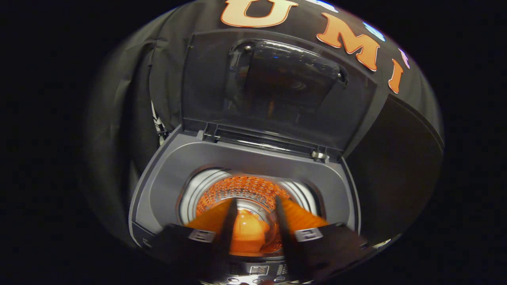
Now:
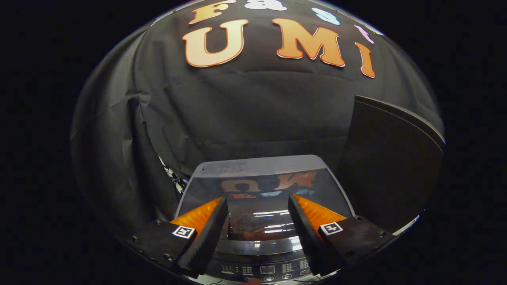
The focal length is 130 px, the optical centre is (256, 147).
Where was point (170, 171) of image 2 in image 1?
[158, 121]
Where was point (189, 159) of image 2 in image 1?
[182, 112]
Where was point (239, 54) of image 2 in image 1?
[277, 24]
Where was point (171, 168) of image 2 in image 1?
[160, 117]
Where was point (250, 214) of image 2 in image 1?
moved
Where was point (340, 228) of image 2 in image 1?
on the gripper
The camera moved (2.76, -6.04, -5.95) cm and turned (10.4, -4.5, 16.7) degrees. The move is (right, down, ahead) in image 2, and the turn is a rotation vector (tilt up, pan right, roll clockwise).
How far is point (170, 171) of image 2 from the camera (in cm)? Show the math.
In image 1: (158, 121)
Lens distortion: too large to triangulate
Depth ≈ 65.6 cm
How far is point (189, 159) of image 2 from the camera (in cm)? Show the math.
In image 1: (182, 112)
Lens distortion: too large to triangulate
Depth ≈ 72.1 cm
